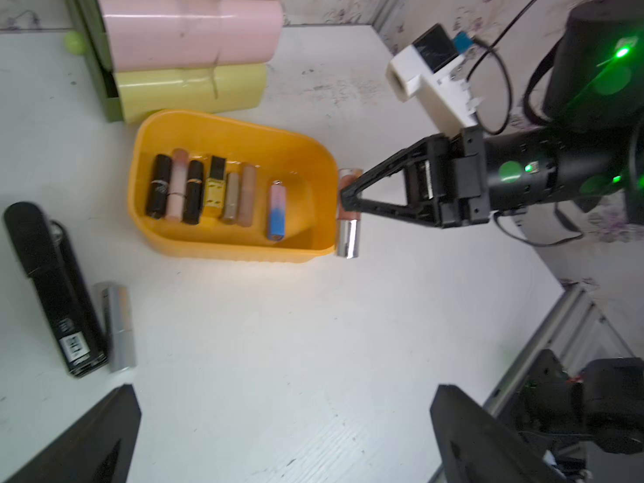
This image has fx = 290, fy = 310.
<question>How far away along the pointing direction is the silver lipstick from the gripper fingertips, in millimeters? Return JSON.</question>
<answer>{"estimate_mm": 147}</answer>
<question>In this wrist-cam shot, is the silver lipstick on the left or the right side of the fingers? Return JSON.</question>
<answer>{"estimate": "left"}</answer>
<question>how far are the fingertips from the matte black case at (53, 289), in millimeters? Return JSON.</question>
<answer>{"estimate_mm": 256}</answer>
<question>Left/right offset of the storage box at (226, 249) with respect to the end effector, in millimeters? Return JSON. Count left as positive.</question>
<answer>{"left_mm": 71}</answer>
